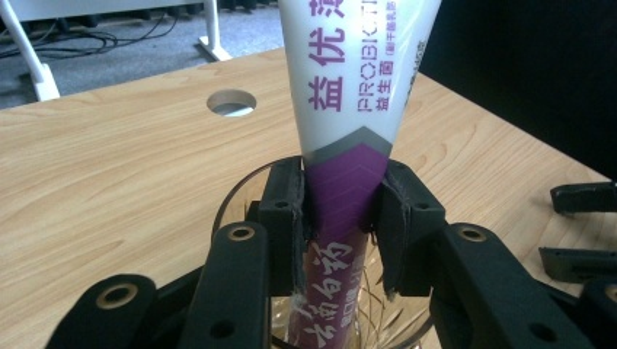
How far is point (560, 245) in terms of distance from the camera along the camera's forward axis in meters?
0.244

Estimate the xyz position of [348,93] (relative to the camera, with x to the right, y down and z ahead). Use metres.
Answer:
(0.010, -0.020, 0.080)

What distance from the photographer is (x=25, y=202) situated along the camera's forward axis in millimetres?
213

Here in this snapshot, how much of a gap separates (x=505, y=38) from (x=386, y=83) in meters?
1.180

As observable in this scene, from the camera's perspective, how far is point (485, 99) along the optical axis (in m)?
1.116

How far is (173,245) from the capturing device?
20.5 centimetres

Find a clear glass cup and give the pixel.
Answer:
[233, 197]

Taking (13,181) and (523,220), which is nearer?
(13,181)

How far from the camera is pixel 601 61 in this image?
2.808 feet

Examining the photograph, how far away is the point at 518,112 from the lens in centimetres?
104.8

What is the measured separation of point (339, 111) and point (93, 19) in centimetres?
195.5

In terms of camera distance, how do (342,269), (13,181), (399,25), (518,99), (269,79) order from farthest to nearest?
(518,99) > (269,79) > (13,181) > (342,269) > (399,25)

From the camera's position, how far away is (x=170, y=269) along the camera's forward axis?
0.194 m

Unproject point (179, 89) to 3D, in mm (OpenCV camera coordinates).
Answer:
(-134, -89, 327)

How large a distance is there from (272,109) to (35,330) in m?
0.240

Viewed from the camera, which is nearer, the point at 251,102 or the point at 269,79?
the point at 251,102

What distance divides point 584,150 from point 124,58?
5.999 feet

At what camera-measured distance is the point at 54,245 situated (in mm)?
195
